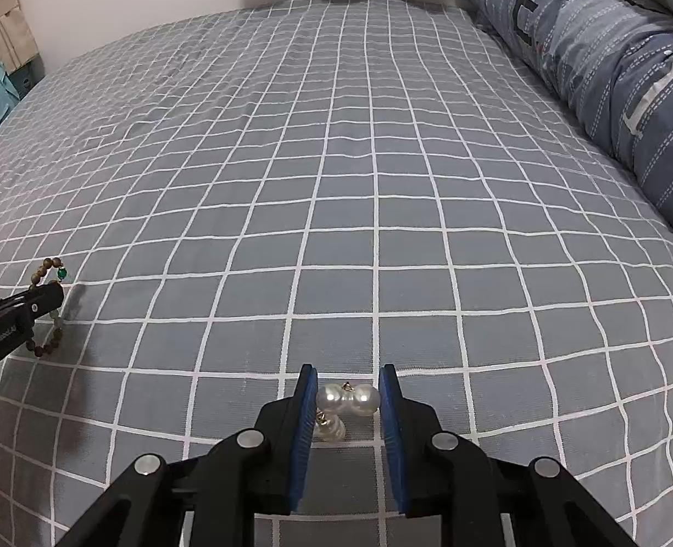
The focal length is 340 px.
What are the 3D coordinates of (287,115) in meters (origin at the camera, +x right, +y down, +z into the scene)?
(-0.062, -0.195, 0.383)

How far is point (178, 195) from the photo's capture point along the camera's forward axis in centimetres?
28.6

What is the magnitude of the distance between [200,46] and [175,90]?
24.9cm

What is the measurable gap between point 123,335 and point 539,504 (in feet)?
0.76

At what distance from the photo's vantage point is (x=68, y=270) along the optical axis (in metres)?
0.23

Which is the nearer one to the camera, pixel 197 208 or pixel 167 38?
pixel 197 208

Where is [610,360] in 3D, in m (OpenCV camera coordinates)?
(0.170, 0.052, 0.155)

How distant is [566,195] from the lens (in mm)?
267

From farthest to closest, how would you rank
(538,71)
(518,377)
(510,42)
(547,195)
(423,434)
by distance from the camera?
(510,42) > (538,71) > (547,195) > (518,377) > (423,434)

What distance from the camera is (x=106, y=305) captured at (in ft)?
0.68

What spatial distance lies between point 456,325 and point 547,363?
0.06 m

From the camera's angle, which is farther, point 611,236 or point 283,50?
point 283,50

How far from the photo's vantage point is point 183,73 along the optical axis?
0.53m

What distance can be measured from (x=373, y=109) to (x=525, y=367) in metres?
0.34

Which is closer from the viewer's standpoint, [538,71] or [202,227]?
[202,227]

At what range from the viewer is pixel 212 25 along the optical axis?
66.6cm

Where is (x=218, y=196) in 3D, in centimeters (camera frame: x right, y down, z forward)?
(-10.3, -6.8, 27.9)

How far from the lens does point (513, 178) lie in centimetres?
28.2

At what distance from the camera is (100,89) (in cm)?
56.5

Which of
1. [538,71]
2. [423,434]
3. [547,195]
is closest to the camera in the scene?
[423,434]

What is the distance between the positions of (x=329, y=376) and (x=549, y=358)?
0.420 feet

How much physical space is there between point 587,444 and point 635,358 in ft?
0.24

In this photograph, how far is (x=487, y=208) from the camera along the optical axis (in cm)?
25.3
